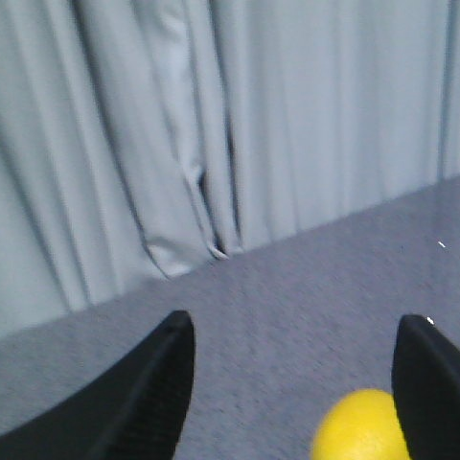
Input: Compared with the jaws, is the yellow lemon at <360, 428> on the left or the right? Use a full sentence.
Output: From the hand's current position, the yellow lemon at <360, 428> is to the right.
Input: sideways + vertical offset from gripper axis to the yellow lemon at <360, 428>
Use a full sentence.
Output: The in-plane displacement from the gripper axis to the yellow lemon at <360, 428> amounts to 4.2 centimetres to the right and 16.5 centimetres down.
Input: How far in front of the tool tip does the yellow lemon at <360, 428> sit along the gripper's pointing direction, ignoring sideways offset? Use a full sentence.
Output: Projected onto the approach axis, the distance from the fingertips to the yellow lemon at <360, 428> comes to 13.8 centimetres.
